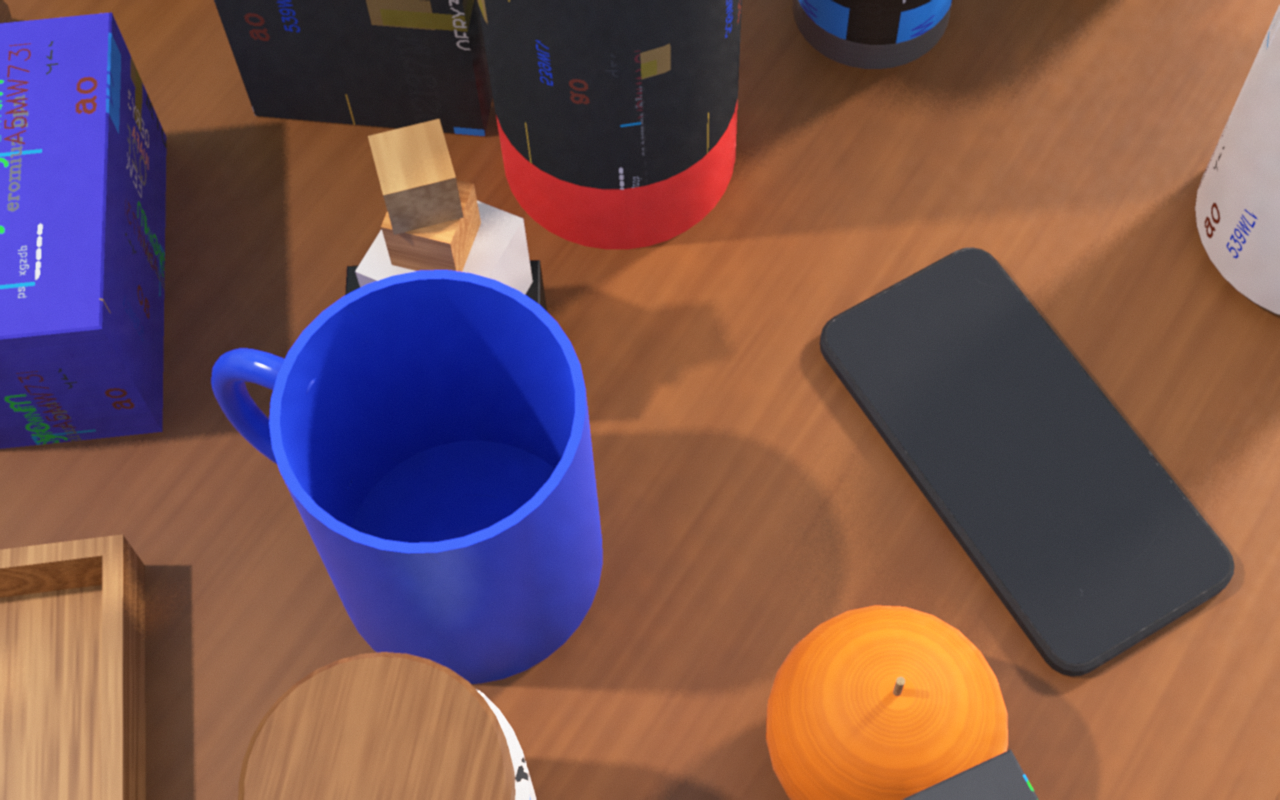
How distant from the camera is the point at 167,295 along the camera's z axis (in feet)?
2.187

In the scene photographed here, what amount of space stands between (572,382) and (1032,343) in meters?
0.195

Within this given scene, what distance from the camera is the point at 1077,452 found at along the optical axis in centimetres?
62.0

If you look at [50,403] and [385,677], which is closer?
[385,677]

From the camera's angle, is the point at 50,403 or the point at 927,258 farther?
the point at 927,258

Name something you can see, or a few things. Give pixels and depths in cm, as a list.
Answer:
- phone (1026, 461): 61.9 cm
- mug (436, 459): 63.0 cm

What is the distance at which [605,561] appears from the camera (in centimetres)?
61.5

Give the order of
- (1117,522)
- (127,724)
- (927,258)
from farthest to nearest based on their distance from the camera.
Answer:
1. (927,258)
2. (1117,522)
3. (127,724)

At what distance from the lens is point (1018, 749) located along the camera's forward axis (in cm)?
58.3

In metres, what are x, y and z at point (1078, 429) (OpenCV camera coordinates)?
(0.150, 0.010, 0.624)

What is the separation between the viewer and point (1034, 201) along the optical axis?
676 millimetres

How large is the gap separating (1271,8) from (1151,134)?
80 mm

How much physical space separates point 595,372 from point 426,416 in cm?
6.9

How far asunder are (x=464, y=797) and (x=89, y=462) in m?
0.236

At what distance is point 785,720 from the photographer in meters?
0.537

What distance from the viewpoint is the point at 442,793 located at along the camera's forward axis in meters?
0.471

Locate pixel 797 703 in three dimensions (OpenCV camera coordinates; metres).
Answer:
(0.046, 0.089, 0.534)

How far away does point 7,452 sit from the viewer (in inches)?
25.16
